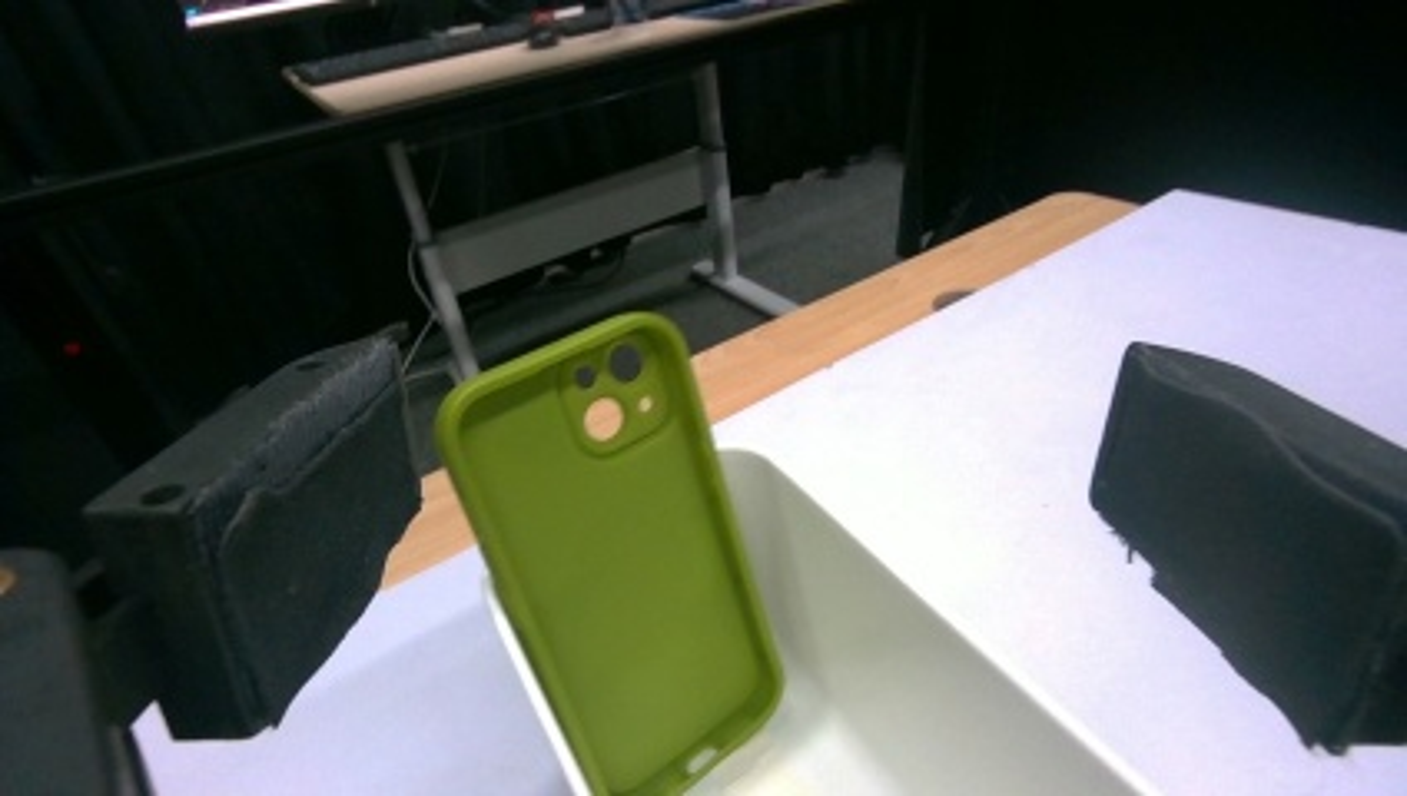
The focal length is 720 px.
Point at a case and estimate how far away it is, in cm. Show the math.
Location: (572, 439)
Opposite edges: (504, 611), (732, 520)
Span in pixels = √((732 − 504)² + (611 − 520)²) = 245 px
Physical span ≈ 7.5 cm
Distance = focal length × physical span / span in pixels = 720 × 7.5 / 245 = 22.0 cm
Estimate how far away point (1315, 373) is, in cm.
39.1
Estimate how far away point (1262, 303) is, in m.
0.454
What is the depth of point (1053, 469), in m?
0.353
